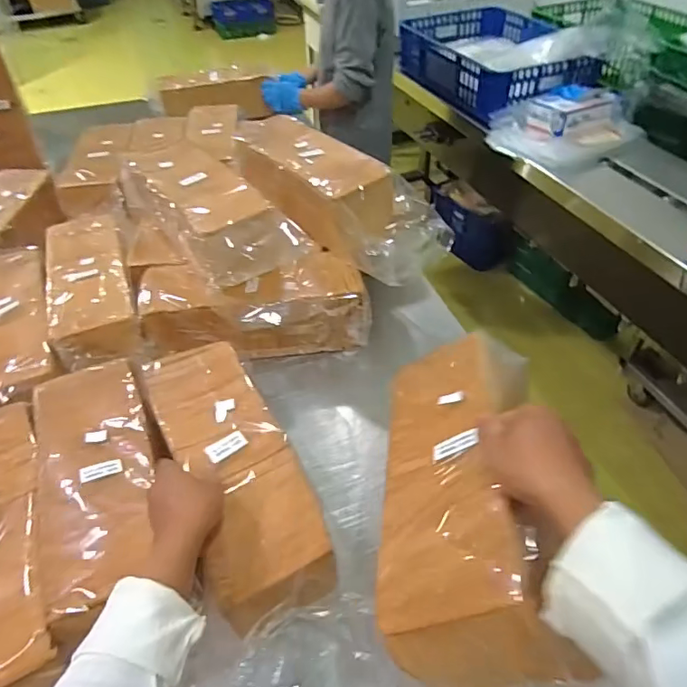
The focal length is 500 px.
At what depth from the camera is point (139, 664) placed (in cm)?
35.2

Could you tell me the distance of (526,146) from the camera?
1.356 metres

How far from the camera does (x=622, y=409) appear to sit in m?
2.037

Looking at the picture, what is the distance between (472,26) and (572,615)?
2.073m

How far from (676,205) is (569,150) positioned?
290 millimetres

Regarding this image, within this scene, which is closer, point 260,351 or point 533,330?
point 260,351

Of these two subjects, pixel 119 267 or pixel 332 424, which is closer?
pixel 332 424

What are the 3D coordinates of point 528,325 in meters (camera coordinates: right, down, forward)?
(0.891, -0.085, 2.430)

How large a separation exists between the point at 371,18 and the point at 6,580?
4.553 feet

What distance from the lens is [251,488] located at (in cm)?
57.3

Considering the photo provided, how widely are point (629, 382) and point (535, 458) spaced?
1.744 metres

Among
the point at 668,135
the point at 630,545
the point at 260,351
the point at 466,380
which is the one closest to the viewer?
the point at 630,545

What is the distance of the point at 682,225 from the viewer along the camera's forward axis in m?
1.179

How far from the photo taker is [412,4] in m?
2.337

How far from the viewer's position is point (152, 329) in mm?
827

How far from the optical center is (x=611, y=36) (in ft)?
4.694

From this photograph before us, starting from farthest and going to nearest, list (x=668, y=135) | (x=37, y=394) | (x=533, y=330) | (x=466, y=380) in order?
(x=533, y=330)
(x=668, y=135)
(x=37, y=394)
(x=466, y=380)

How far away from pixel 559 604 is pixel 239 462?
380 mm

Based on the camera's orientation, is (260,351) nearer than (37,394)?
No

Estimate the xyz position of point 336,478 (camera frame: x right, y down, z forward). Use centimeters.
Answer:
(-1.0, 19.1, 71.3)

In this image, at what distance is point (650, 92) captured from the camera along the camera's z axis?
145.3 centimetres

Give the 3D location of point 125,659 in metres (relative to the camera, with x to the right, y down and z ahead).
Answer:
(-0.152, 0.220, 0.351)

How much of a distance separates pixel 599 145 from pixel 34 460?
1.418m
